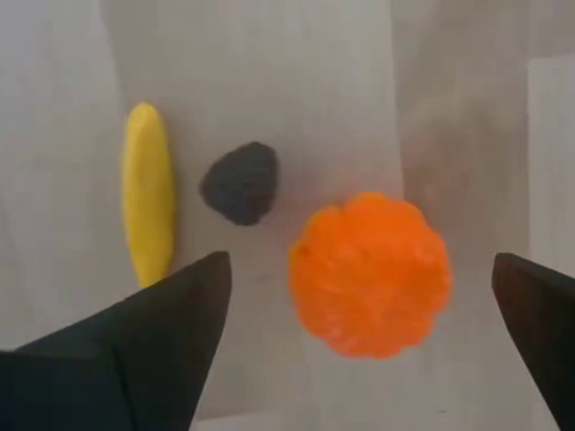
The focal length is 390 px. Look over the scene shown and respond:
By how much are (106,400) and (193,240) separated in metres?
0.08

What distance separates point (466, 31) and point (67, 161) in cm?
14.1

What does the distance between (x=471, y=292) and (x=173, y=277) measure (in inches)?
4.50

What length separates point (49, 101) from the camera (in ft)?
0.43

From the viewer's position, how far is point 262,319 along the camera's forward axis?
148mm

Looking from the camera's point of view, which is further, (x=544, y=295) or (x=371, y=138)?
(x=371, y=138)

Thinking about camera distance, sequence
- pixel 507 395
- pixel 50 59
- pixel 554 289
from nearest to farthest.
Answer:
pixel 554 289 < pixel 50 59 < pixel 507 395

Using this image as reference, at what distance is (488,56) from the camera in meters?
0.13

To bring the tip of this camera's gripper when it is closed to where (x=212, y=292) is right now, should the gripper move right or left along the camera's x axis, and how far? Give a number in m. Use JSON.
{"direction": "left", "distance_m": 0.040}

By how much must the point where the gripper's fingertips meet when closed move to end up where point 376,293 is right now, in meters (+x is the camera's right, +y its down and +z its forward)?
(0.006, 0.004, 0.003)

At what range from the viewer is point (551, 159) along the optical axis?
0.14 m

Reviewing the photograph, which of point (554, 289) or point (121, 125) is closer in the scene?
point (554, 289)

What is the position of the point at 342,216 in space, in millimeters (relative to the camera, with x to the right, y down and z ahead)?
(17, 0, 119)

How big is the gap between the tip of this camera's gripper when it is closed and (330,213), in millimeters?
25

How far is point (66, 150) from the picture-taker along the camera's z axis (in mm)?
135

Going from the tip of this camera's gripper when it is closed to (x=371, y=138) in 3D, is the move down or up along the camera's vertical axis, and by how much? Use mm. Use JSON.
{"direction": "up", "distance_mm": 46}

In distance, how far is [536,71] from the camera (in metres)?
0.13

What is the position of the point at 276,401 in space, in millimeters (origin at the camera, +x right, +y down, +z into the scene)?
(-4, 74, 155)

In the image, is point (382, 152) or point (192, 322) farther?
point (382, 152)

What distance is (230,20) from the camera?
0.13 metres

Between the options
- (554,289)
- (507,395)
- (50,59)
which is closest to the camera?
(554,289)

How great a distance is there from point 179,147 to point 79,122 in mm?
32

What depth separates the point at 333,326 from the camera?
0.381 ft

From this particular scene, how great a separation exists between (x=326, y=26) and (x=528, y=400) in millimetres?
170

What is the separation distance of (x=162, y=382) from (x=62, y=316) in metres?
0.08

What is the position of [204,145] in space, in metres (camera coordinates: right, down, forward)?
(-0.028, -0.024, 0.135)

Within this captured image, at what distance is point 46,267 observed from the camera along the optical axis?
14.2 cm
